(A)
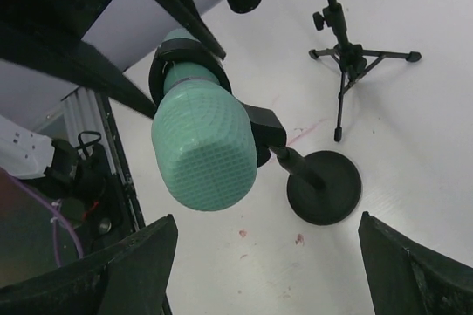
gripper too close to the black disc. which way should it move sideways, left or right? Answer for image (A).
Left.

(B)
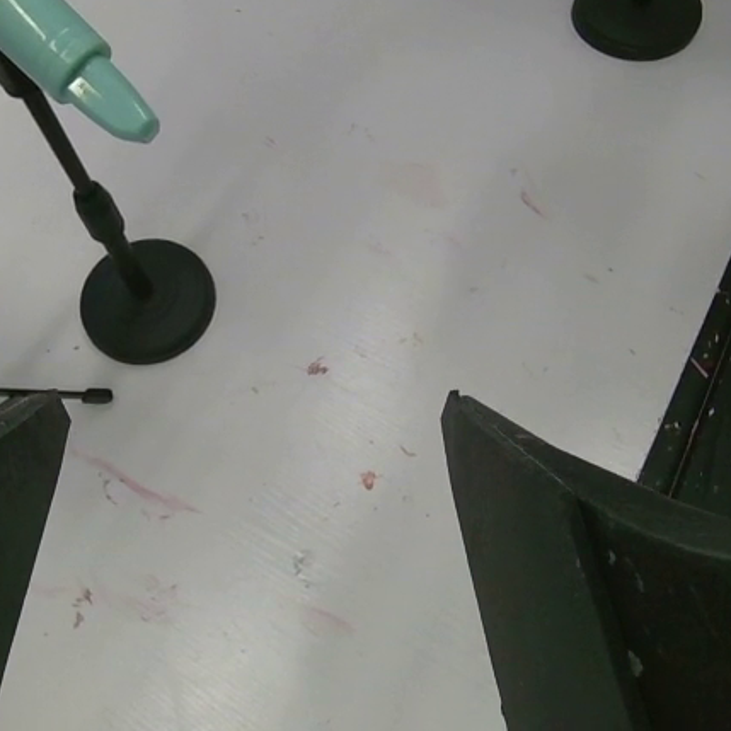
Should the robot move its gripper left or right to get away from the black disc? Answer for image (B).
Right.

